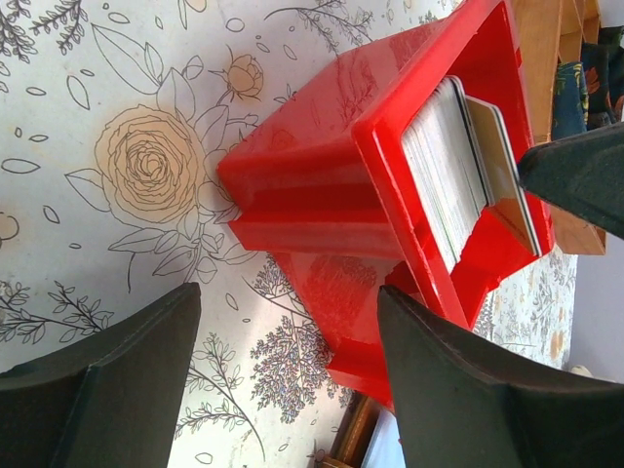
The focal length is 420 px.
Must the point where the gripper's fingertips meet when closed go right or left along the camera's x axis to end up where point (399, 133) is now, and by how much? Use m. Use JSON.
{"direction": "right", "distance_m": 0.029}

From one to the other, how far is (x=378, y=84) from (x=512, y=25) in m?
0.074

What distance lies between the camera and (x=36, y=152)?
0.112 metres

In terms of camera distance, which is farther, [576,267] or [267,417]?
[576,267]

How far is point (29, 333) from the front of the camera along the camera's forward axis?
0.364 feet

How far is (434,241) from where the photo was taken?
4.66 inches

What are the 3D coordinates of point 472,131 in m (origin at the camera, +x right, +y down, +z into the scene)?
(0.053, -0.034, 0.142)

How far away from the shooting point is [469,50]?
0.589 feet

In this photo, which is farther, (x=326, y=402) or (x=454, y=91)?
(x=326, y=402)

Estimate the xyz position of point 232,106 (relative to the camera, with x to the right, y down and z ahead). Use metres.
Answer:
(-0.031, -0.050, 0.163)

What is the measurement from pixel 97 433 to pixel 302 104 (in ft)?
0.443

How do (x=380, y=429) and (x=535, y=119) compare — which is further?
(x=535, y=119)

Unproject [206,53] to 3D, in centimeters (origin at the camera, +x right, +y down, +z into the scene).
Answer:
(-3.9, -6.7, 15.3)

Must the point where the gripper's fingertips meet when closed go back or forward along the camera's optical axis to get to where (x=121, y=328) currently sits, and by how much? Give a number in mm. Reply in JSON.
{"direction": "back", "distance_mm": 53}

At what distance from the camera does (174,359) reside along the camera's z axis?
0.113m

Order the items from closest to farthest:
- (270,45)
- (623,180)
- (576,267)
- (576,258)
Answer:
(623,180)
(270,45)
(576,258)
(576,267)

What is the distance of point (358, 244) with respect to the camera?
127 mm

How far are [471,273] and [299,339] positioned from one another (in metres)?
0.093

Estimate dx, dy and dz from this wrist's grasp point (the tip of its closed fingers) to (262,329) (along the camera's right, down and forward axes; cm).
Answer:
(-1.3, 2.0, 2.8)

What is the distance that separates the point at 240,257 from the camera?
0.548 ft

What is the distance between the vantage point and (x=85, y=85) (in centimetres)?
12.2

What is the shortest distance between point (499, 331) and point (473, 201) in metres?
0.307

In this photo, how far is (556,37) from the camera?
0.360 m

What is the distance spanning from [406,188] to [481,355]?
0.043 m

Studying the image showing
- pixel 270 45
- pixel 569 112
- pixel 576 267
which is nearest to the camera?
pixel 270 45

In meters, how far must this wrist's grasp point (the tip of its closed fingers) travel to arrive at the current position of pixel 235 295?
0.028

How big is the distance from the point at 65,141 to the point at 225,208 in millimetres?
60
